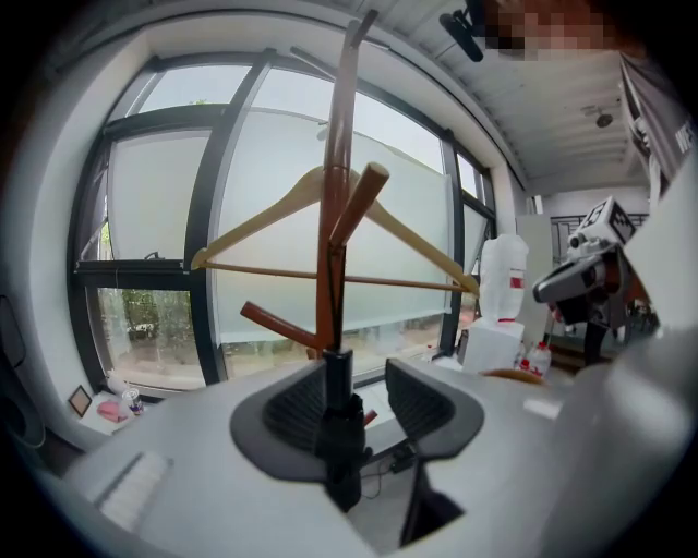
Q1. Estimate the true distance between point <274, 225> and point <486, 159>. Report lengths in meters.
A1. It comes to 2.443 m.

Q2. Estimate the true distance between point <482, 364> and point <243, 185>. Report lengths in meters.
A2. It comes to 1.545 m.

Q3. Estimate the true distance between point <301, 316> and point <389, 201>. Report lengths in meters.
A3. It comes to 0.887 m.

